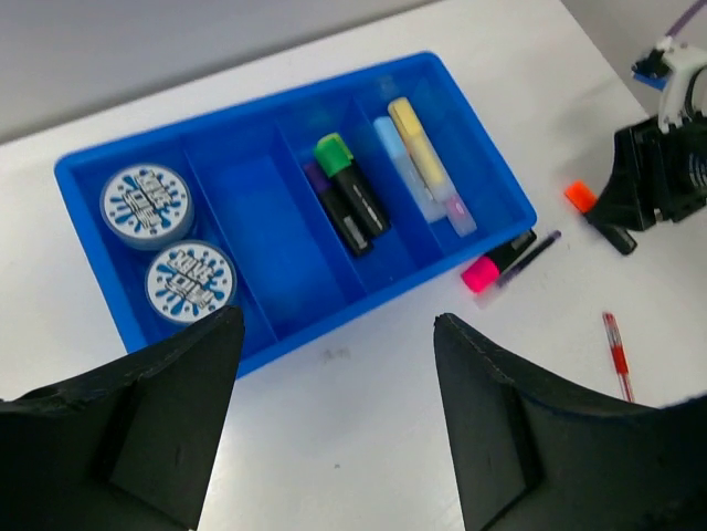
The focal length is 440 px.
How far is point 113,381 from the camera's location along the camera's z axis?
0.267 ft

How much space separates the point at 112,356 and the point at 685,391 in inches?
23.11

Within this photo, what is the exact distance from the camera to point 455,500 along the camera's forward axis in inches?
15.21

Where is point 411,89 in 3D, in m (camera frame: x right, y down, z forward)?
(0.060, -0.187, 0.449)

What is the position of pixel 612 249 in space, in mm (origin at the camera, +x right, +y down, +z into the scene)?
(308, -24, 512)

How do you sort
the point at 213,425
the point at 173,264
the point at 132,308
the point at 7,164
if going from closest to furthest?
the point at 213,425
the point at 132,308
the point at 173,264
the point at 7,164

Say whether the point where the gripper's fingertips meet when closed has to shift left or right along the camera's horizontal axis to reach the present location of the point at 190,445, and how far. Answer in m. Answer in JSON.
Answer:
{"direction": "left", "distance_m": 0.034}

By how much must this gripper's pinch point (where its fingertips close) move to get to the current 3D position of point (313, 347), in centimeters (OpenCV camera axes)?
(-3.1, 5.5, 24.6)

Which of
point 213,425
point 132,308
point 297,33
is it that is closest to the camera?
point 213,425

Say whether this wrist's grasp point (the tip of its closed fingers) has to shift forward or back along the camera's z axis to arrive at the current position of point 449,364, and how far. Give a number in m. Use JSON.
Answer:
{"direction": "back", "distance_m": 0.025}

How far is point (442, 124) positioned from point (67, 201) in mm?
338

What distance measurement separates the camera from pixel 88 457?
6.5 cm

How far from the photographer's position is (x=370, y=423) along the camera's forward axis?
0.388 m

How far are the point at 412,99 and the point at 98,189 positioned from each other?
0.315 meters

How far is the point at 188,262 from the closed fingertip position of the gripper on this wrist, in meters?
0.203

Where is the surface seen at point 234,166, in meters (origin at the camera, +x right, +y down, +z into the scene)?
(-0.115, -0.099, 0.419)

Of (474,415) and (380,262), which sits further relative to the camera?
(380,262)

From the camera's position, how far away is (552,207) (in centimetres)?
50.8

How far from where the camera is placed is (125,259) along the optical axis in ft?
1.028

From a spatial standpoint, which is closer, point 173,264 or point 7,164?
point 173,264

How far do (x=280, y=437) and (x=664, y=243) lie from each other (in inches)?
20.08

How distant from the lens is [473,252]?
0.363 metres

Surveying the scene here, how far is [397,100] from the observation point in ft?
1.474

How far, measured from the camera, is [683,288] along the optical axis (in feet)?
1.712

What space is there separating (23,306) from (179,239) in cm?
14.4

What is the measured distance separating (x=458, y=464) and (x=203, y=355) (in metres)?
0.072

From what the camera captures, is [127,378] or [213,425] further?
[213,425]
